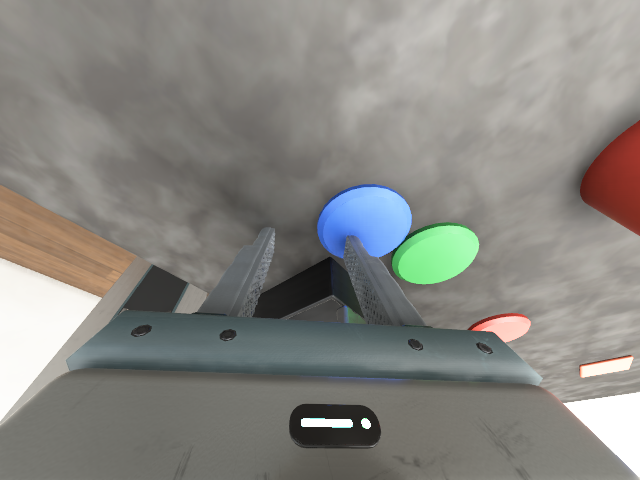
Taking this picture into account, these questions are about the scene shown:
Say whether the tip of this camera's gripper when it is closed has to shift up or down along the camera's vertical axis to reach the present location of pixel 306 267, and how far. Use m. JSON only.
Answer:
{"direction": "down", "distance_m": 0.027}

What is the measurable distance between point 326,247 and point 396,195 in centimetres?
7.9

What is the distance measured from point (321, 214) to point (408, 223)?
0.255 feet

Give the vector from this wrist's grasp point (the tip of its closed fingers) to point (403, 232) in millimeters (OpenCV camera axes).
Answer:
(85, -10, -3)

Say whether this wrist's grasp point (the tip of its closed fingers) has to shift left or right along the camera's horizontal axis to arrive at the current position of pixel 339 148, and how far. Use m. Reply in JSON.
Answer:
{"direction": "right", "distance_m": 0.023}

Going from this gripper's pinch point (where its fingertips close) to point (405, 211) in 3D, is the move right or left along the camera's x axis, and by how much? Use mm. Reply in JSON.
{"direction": "right", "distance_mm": 82}

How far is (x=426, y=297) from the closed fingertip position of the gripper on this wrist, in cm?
18.4

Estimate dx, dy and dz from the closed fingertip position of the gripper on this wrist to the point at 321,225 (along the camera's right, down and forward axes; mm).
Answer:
(10, -16, -7)

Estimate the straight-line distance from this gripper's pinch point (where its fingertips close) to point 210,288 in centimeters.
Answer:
15.1

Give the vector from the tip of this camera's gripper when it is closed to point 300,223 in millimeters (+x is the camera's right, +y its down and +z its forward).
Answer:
(-9, -19, 1)

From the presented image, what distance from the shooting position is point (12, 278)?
1.356 metres

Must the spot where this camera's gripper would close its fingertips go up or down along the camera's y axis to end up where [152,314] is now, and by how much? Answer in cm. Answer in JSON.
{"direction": "down", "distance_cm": 2.0}

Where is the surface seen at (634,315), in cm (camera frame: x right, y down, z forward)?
(45.9, 11.0, 32.9)

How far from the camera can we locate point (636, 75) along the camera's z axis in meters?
0.138

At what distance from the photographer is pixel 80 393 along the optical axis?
4.7cm

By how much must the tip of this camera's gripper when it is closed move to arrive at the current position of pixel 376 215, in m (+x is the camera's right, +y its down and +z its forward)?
(0.057, -0.024, -0.016)

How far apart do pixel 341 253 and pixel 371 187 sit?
0.072 m

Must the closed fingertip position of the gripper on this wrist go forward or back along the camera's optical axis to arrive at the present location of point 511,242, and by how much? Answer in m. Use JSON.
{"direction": "forward", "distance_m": 0.021}

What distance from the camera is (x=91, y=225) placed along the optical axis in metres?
0.208

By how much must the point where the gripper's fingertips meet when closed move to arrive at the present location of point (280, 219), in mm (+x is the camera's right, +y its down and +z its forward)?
(-27, -22, -2)
